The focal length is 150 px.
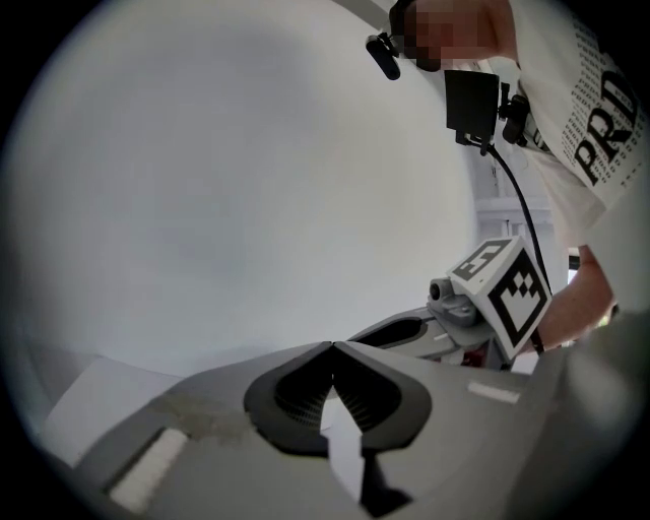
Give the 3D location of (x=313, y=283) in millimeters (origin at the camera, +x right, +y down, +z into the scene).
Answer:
(-30, 49, 326)

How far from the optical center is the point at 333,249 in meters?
0.346

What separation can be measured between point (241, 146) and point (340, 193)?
0.232 metres

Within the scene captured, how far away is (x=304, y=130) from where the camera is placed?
279 millimetres

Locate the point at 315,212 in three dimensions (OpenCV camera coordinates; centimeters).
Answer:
(-2.5, -10.3, 31.4)

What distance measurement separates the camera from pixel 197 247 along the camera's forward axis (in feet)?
0.677

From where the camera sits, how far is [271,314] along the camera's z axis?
283 mm

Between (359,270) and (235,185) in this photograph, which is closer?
(235,185)

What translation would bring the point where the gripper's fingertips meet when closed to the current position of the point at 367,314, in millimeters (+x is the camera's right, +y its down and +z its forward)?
(107, 99, 308)

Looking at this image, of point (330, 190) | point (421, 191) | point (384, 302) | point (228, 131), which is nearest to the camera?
point (228, 131)

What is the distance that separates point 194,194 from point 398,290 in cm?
58.7

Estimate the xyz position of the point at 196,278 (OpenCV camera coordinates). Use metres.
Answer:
(-0.217, 0.029, 0.208)

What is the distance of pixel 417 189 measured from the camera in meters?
0.522

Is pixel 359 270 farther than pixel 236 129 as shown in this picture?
Yes

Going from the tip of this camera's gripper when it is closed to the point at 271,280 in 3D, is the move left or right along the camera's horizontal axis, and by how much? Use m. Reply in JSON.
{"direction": "left", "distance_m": 0.113}

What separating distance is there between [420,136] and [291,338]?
3.170 feet

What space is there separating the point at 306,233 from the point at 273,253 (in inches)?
3.07

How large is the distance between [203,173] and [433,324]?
1.273ft

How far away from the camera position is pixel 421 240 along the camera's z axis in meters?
0.554

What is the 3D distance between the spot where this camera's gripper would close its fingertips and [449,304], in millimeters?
111

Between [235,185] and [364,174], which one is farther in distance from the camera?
[364,174]

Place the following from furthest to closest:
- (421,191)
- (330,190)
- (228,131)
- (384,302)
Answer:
(421,191)
(384,302)
(330,190)
(228,131)

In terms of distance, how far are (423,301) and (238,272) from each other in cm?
70.1

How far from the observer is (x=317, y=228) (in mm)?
320

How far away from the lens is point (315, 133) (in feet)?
0.964

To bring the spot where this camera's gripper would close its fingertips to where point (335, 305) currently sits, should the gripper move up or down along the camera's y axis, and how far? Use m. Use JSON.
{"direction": "down", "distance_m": 0.053}

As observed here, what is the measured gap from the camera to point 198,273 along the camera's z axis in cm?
21.0
